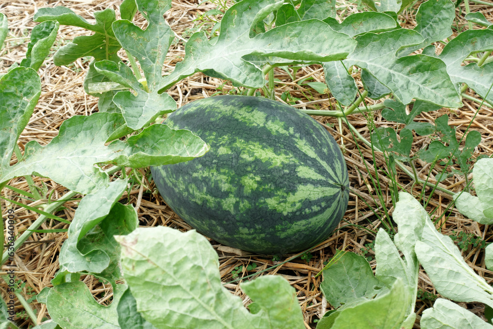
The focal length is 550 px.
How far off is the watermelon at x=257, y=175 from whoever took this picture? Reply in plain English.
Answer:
Looking through the camera, the watermelon at x=257, y=175 is about 29.8 in away.
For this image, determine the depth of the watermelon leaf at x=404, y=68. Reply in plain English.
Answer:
Measured from the camera, the watermelon leaf at x=404, y=68 is 30.2 in away.
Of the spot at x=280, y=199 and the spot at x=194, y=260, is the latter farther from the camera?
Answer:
no
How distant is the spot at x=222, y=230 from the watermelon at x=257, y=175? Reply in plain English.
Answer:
In the real scene, the watermelon at x=257, y=175 and the spot at x=222, y=230 are separated by 3.9 in, point to point.
